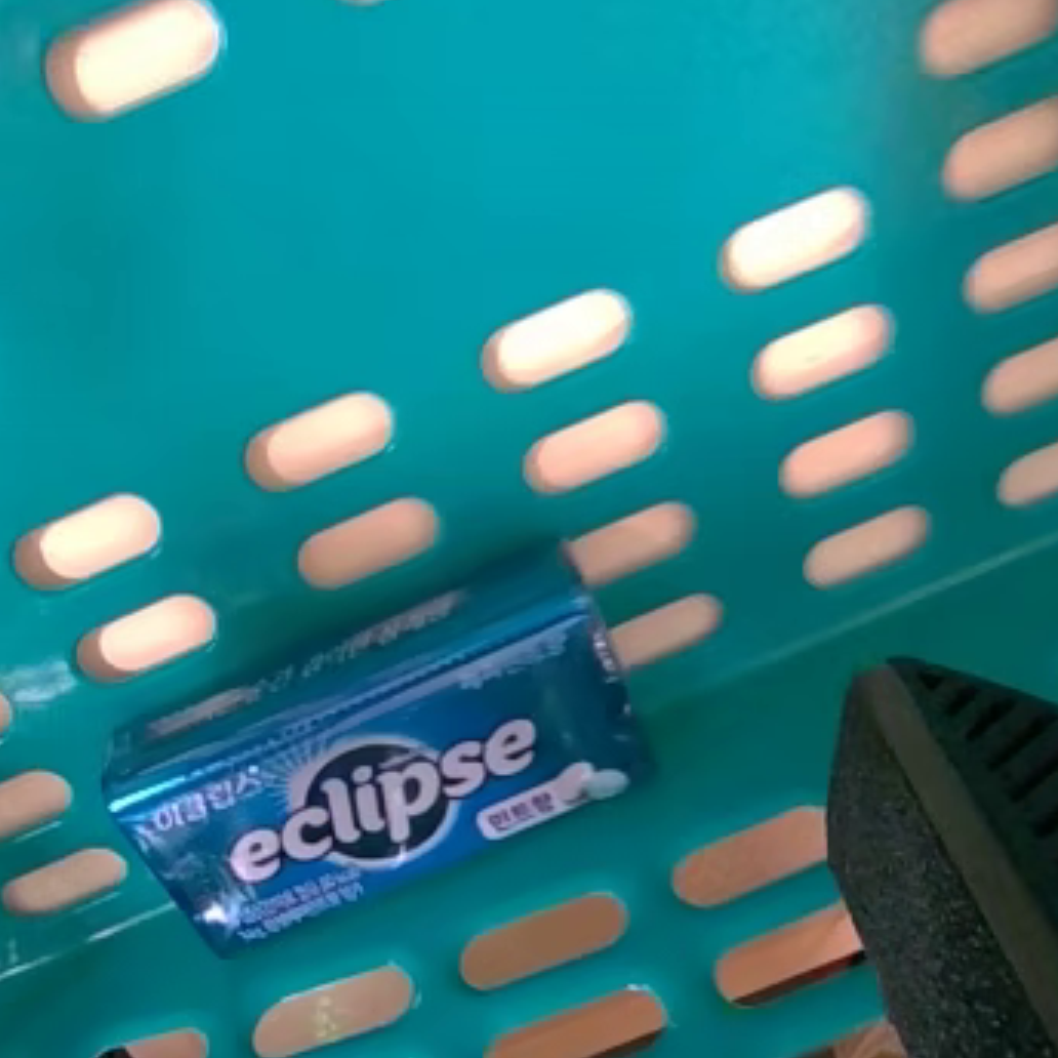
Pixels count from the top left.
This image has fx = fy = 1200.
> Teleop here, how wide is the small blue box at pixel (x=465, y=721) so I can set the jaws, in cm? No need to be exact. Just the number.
4
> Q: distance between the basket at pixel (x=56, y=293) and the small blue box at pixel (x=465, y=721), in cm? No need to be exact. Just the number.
8
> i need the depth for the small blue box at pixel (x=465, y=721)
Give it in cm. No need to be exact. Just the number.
18
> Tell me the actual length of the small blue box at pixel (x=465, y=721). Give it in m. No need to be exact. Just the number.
0.08
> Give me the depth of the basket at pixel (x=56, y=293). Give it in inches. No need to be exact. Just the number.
6
